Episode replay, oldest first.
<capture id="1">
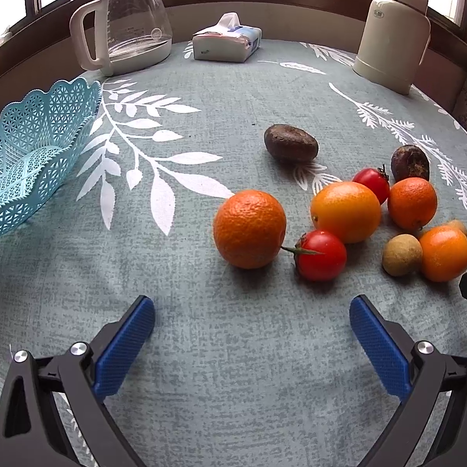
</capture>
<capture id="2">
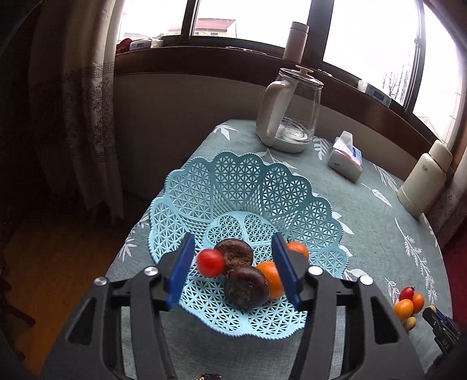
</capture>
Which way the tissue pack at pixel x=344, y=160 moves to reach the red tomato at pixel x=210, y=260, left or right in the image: left.
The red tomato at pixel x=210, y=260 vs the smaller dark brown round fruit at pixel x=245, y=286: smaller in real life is the red tomato.
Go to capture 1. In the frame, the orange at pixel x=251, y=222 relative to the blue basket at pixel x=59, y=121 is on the right.
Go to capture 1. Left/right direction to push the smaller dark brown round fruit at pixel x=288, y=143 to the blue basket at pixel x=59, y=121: left.
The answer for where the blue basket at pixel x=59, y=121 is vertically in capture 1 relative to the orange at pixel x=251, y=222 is up.
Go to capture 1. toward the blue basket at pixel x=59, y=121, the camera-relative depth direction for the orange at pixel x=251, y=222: farther
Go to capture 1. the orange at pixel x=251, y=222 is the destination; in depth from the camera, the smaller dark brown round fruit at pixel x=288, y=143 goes closer
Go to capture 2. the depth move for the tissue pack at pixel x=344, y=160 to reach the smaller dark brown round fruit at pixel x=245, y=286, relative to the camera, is closer
